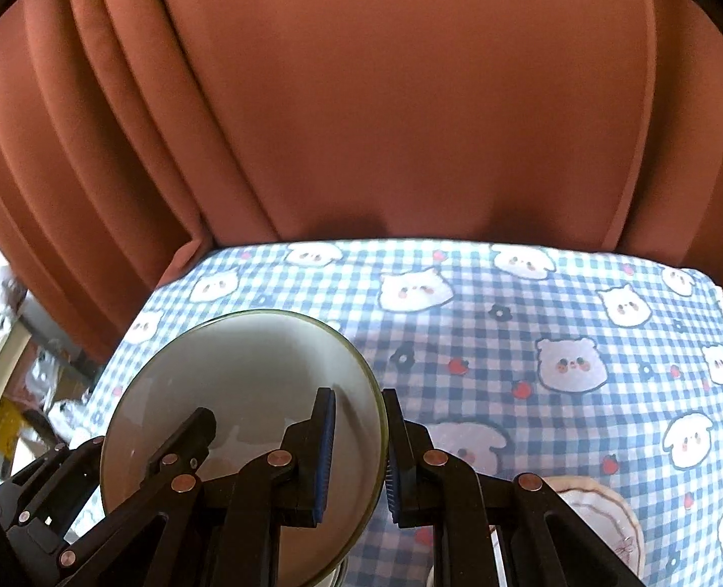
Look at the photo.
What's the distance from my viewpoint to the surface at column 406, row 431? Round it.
About 9 cm from the camera.
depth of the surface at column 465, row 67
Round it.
Maybe 27 cm.
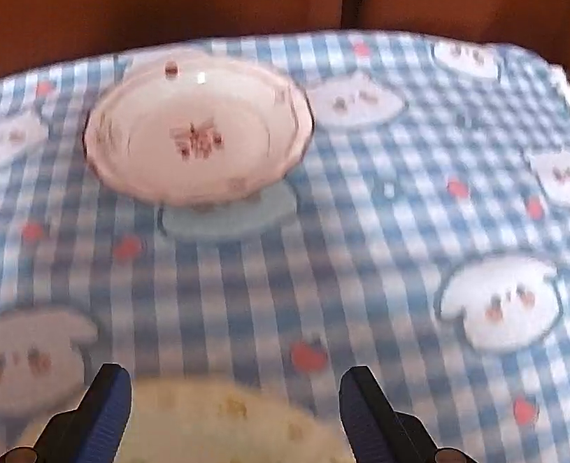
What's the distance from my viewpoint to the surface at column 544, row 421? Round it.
About 23 cm from the camera.
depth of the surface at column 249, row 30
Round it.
Maybe 42 cm.
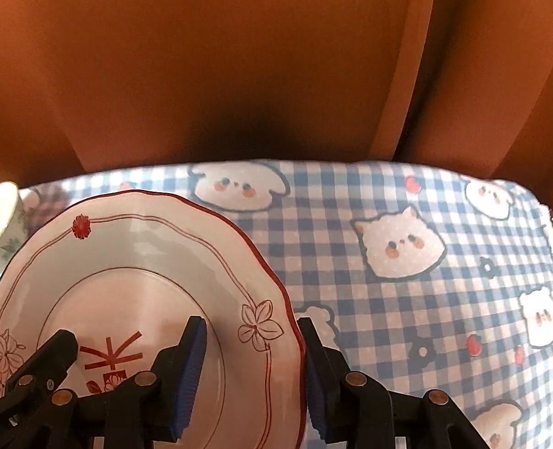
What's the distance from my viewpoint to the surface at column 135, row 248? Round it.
About 12 cm from the camera.
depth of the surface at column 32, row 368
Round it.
Maybe 7 cm.
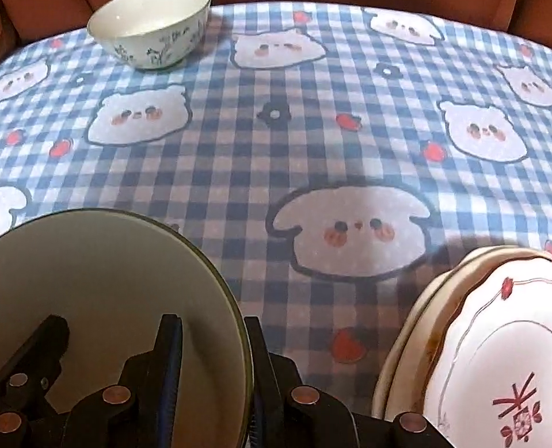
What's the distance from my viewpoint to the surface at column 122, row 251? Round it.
About 12 cm from the camera.
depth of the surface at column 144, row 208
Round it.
Maybe 24 cm.
